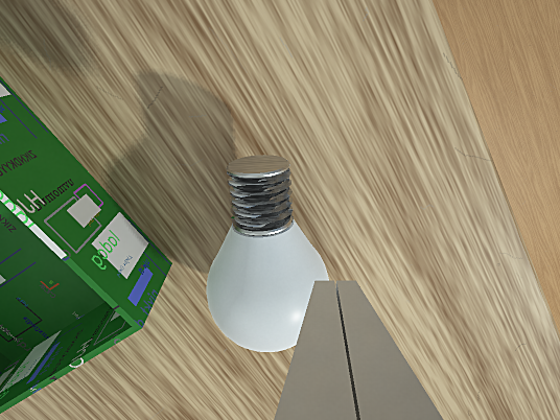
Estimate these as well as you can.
1. Let me know the depth of the bulb at (262, 260).
16.1 centimeters
2. what depth is the surface at (78, 144) at
18.9 centimeters
3. How far away from the viewer does the surface at (242, 415) sit?
25.8 centimeters
4. So is the surface at (80, 9) further from the camera than 9 centimeters, would you say?
Yes
5. Give me the depth of the surface at (543, 170).
84.8 centimeters
